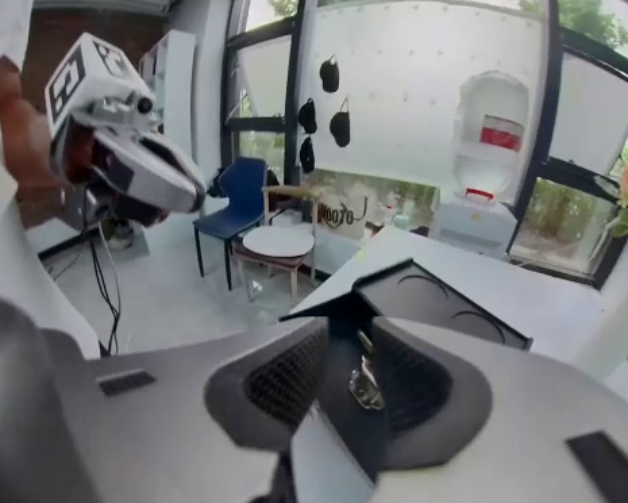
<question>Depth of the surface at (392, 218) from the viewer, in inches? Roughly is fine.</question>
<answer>~50 in.</answer>
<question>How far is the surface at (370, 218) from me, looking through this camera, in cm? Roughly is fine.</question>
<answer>~134 cm.</answer>
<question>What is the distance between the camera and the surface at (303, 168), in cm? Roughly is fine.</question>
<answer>~161 cm.</answer>
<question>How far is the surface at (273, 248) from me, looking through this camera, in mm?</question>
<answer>~1137 mm.</answer>
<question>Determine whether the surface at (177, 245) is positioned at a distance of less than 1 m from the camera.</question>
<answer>No.</answer>
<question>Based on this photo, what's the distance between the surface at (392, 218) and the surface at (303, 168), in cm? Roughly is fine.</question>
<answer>~85 cm.</answer>
